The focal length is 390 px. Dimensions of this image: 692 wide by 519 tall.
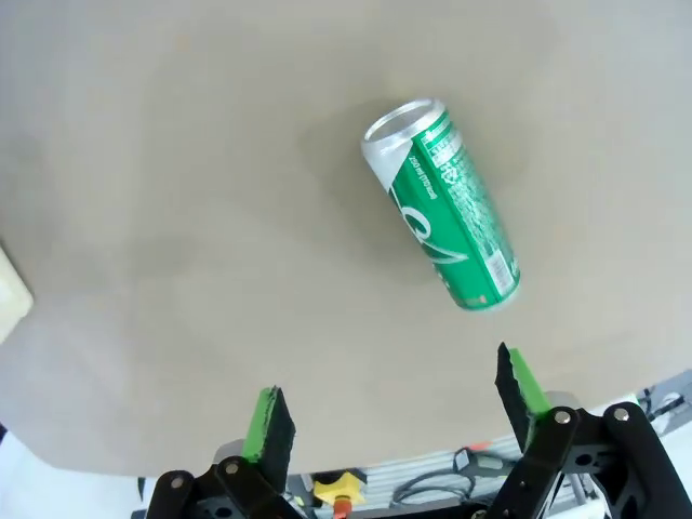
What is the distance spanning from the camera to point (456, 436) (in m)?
0.413

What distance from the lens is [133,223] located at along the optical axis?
0.258m

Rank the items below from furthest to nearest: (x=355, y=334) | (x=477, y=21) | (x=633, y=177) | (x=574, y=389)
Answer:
(x=574, y=389)
(x=355, y=334)
(x=633, y=177)
(x=477, y=21)

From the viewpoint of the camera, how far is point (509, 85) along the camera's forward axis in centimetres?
19.9

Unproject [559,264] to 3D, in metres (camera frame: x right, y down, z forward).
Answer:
(0.160, -0.011, 0.273)

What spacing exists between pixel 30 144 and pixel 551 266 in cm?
41.7

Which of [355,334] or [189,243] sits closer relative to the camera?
[189,243]

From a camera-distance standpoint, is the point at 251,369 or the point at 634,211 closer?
the point at 634,211

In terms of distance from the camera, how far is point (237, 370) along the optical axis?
13.67 inches

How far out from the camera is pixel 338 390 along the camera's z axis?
362 mm

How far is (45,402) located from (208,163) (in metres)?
0.468

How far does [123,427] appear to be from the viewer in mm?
428

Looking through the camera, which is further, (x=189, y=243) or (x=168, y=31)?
(x=189, y=243)

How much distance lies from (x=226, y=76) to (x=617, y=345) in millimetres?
412

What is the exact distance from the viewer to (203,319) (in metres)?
0.312

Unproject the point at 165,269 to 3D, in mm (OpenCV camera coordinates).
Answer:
(-145, -7, 282)

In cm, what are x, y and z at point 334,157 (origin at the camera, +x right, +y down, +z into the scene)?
(-1.1, -7.4, 23.0)

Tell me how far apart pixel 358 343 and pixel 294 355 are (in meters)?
0.058

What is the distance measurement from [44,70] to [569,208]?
0.387 m

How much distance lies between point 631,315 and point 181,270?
40.1 centimetres

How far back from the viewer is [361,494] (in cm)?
72.1

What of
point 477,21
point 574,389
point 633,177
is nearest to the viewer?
point 477,21

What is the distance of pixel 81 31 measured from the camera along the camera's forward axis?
0.566 feet
